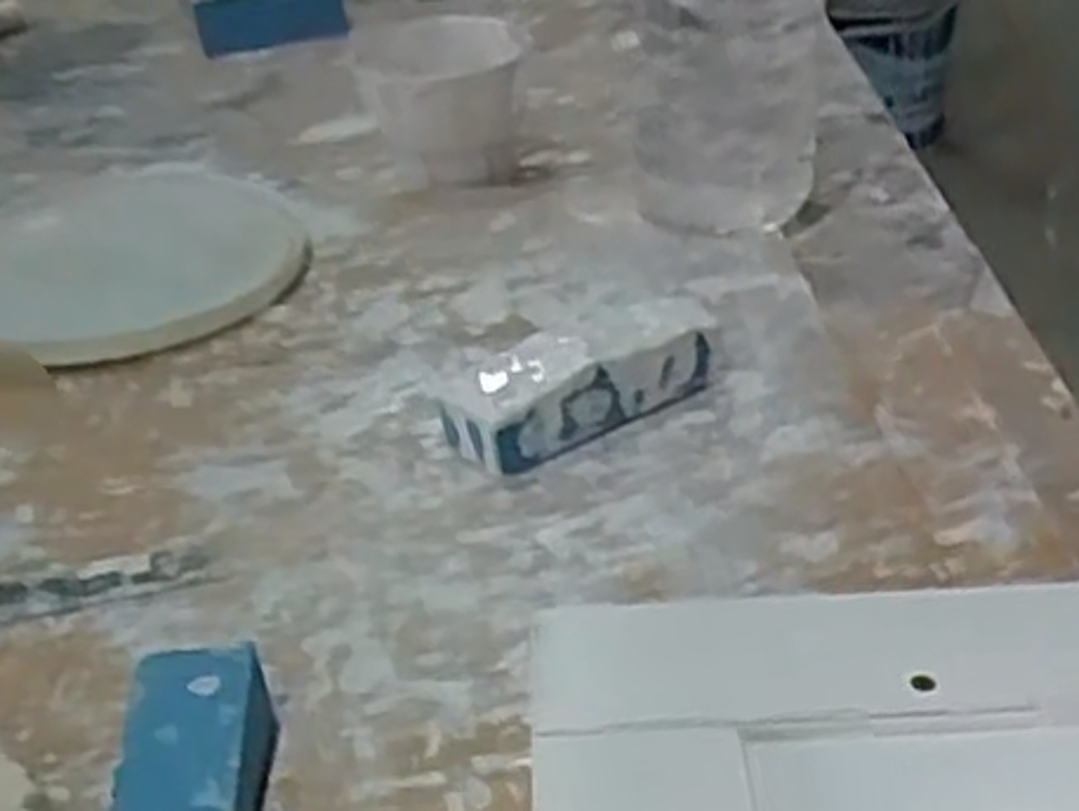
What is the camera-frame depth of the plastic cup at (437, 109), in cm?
53.3
